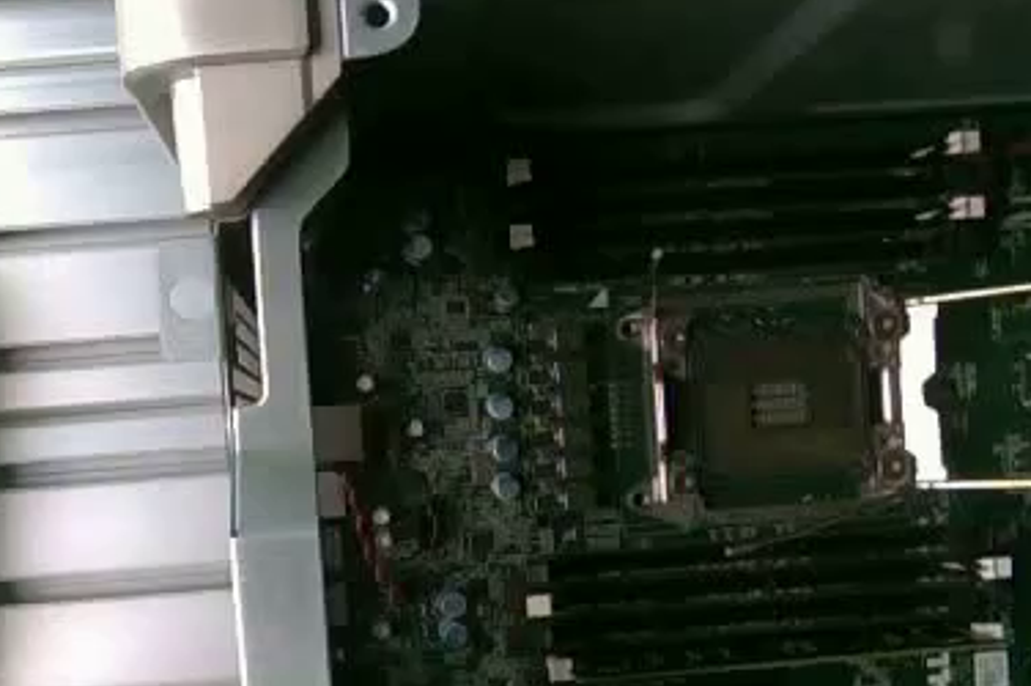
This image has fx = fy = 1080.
Q1. In a left-to-right mirrored copy of this picture, which half holds the CPU socket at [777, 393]: left or right?
A1. Left.

Q2. Suppose two grippers wait at opposite side edges of the image. Which one, left or right, has the longer reach to the CPU socket?
A2. Left.

Q3. For a grab at the centre of this view, which way should the robot correct to get the motherboard at [758, 470], left or right?
A3. Right.

